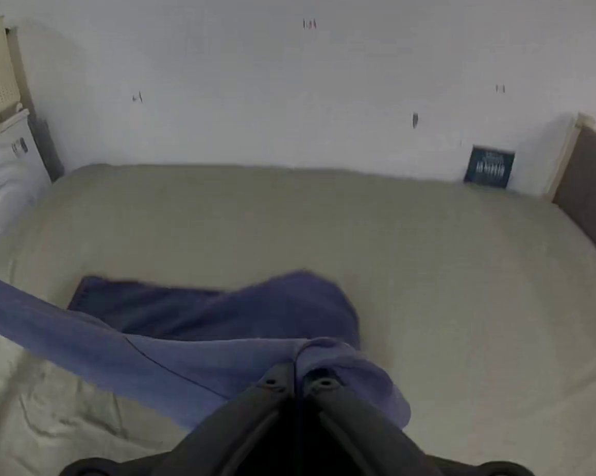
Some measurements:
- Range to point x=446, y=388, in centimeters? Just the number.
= 38.2
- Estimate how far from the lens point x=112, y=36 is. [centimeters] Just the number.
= 74.4
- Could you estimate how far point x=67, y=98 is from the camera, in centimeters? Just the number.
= 91.5
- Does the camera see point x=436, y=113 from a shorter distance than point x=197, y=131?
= Yes.
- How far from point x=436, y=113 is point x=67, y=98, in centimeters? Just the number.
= 145.7
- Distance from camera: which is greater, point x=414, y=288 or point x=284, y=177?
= point x=284, y=177
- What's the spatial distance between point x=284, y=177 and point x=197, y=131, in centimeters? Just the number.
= 36.9
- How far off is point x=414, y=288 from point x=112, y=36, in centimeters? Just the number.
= 123.1
